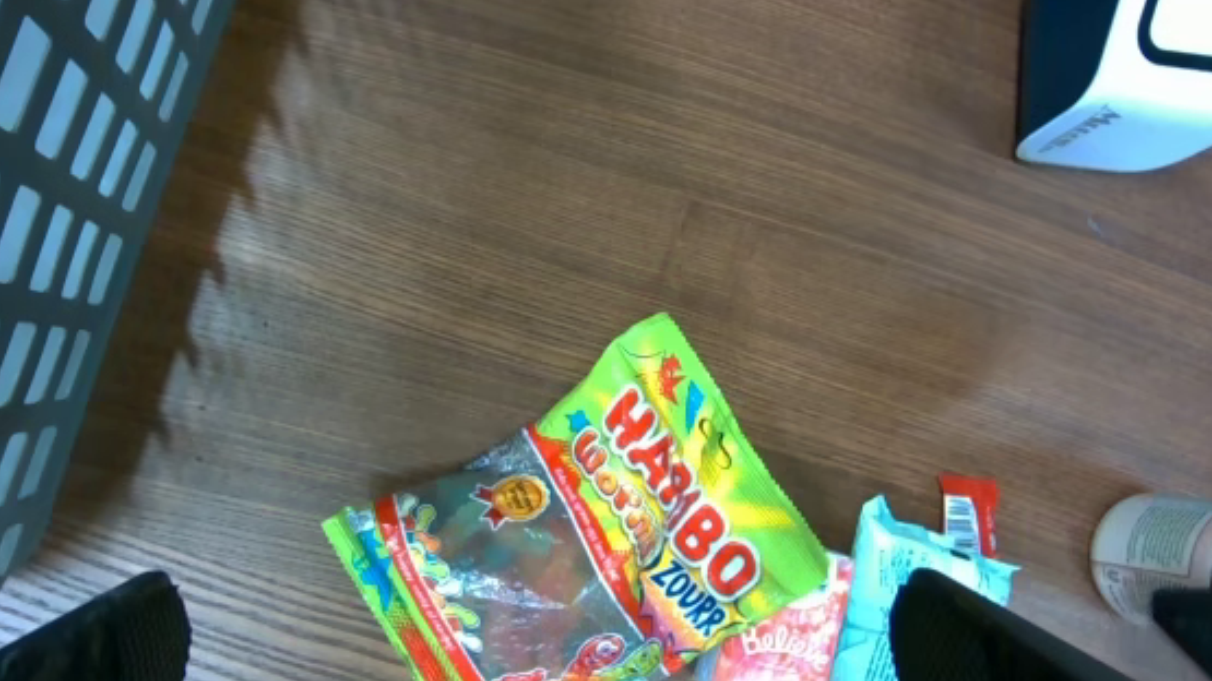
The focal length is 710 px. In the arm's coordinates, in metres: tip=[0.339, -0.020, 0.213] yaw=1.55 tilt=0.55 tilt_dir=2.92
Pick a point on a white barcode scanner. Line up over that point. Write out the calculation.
White barcode scanner: at (1132, 27)
Going straight down, the gripper lands at: (481, 476)
Offset right in the picture ≈ 0.272 m
Offset up in the picture ≈ 0.193 m
Picture right, in the arm's axes = (cos(yaw), sin(yaw)) = (cos(1.55), sin(1.55)) = (0.021, 1.000)
Picture up, in the arm's axes = (-sin(yaw), cos(yaw)) = (-1.000, 0.021)
Move = offset right · picture right + offset up · picture up = 0.272 · (0.021, 1.000) + 0.193 · (-1.000, 0.021) = (-0.187, 0.276) m
New position = tip + move = (0.339, -0.020) + (-0.187, 0.276) = (0.152, 0.256) m
Length of the move = √((-0.187)² + 0.276²) = 0.333 m
Lined up to begin with (within 0.02 m)? 0.333 ≥ 0.02, so no
